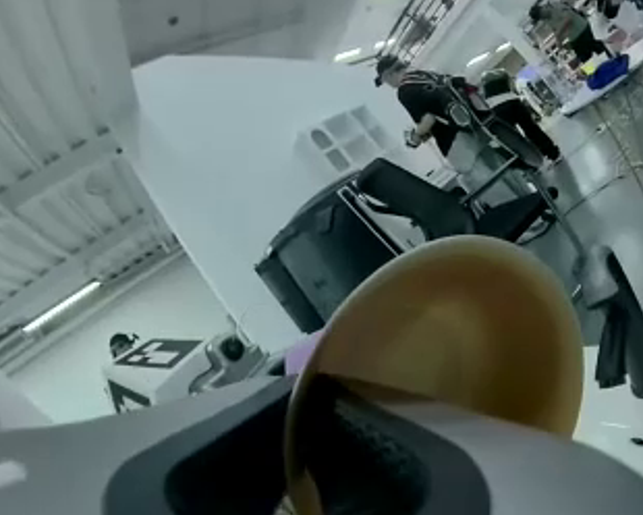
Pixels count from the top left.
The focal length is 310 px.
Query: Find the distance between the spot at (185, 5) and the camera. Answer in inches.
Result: The camera sees the spot at (185, 5) at a depth of 159.5 inches.
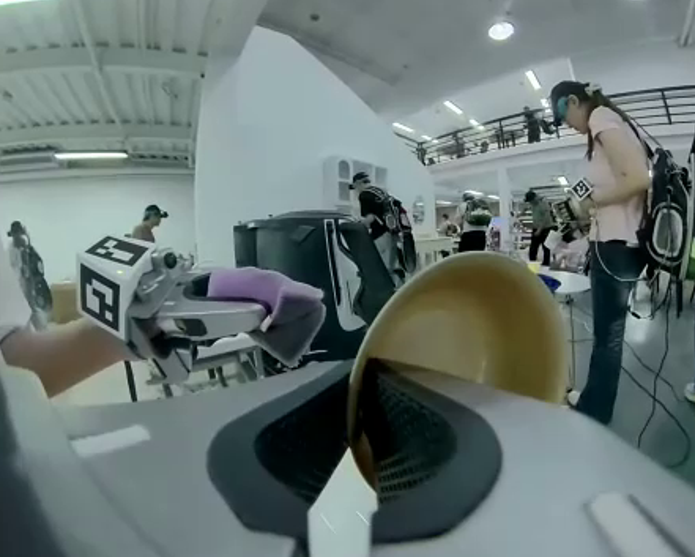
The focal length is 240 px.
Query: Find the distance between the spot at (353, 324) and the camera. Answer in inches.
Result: The camera sees the spot at (353, 324) at a depth of 65.2 inches.
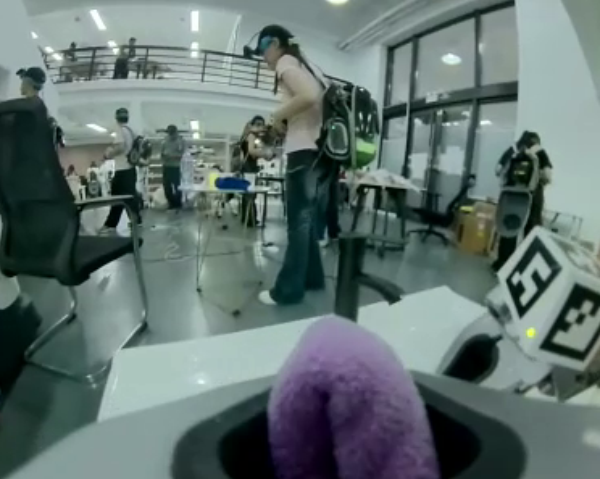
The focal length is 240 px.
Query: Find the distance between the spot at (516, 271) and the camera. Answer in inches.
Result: The camera sees the spot at (516, 271) at a depth of 5.9 inches.
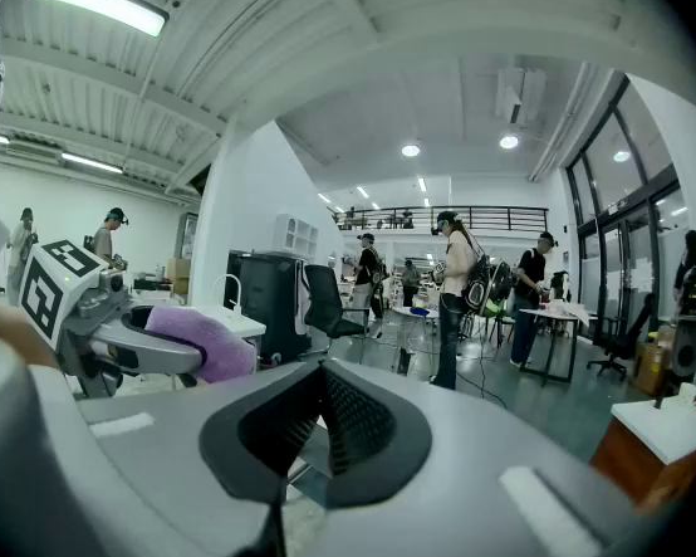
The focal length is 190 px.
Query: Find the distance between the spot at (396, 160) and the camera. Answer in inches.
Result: The camera sees the spot at (396, 160) at a depth of 247.1 inches.
